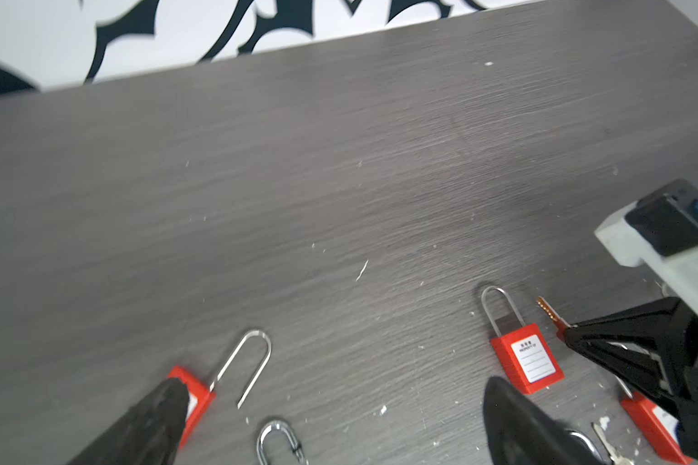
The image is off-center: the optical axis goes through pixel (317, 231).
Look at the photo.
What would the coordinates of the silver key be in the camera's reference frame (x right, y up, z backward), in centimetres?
(24.1, -18.7, -25.4)

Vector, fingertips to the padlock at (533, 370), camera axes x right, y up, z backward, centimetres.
(17.4, -6.8, -16.8)

